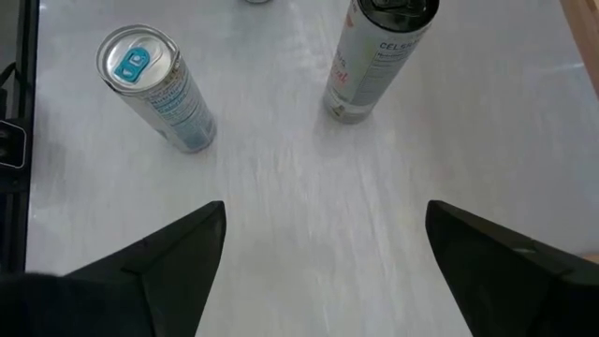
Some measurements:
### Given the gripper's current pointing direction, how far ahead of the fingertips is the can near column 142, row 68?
Around 117 mm forward.

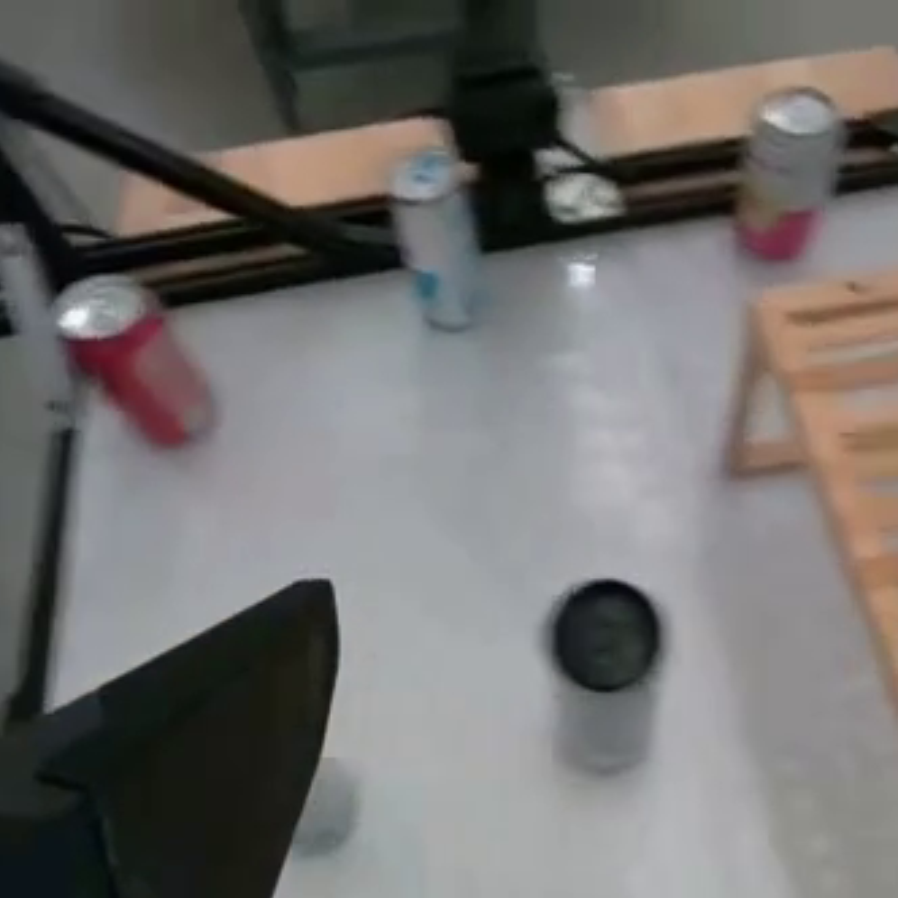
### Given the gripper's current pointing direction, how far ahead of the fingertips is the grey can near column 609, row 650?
Around 249 mm forward.

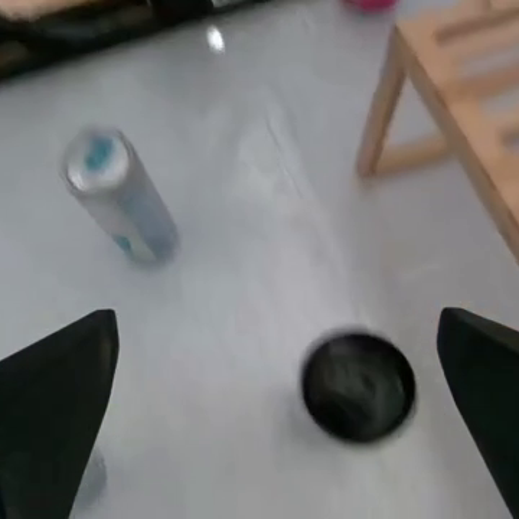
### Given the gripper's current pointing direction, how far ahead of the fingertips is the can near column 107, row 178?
Around 208 mm forward.

